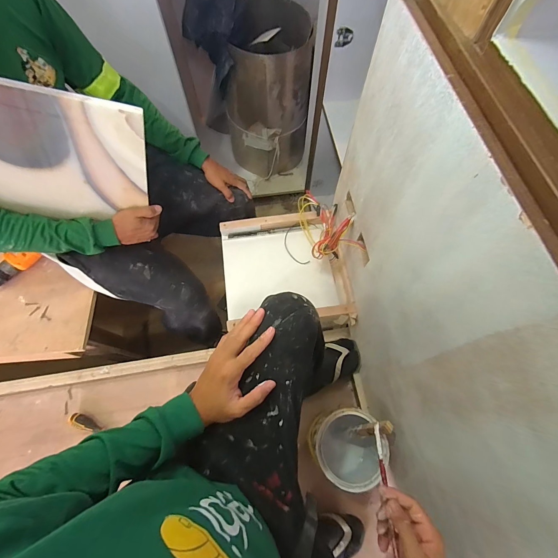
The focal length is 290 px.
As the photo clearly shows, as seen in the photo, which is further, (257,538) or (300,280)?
(300,280)

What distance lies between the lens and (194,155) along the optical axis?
892 millimetres

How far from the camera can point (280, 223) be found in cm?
94.0

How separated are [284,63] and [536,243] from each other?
106.7cm

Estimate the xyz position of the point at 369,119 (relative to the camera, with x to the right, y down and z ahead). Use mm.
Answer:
(177, -310, 567)

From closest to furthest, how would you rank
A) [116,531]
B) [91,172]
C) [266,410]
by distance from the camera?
1. [116,531]
2. [266,410]
3. [91,172]

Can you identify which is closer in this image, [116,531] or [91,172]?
[116,531]

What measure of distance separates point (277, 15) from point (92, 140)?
0.950 metres

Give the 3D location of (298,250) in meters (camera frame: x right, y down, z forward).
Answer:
(0.062, -0.088, 0.916)

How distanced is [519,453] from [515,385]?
7.7cm

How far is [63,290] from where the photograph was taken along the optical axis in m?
0.820

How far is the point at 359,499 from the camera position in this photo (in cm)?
74.2

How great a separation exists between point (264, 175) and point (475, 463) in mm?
1369

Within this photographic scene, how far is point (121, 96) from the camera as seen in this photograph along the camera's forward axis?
774mm

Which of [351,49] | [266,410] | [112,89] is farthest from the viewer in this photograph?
[351,49]

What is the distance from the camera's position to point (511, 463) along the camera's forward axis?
1.104 feet

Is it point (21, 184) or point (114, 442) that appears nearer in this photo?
point (114, 442)

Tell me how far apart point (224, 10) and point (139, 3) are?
0.278 meters

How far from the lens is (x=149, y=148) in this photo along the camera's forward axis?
2.784 ft

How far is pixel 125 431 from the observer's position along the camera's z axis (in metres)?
0.402

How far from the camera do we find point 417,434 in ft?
1.822

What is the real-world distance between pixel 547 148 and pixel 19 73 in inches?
35.72

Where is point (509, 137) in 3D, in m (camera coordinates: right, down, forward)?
(0.250, -0.153, 0.312)
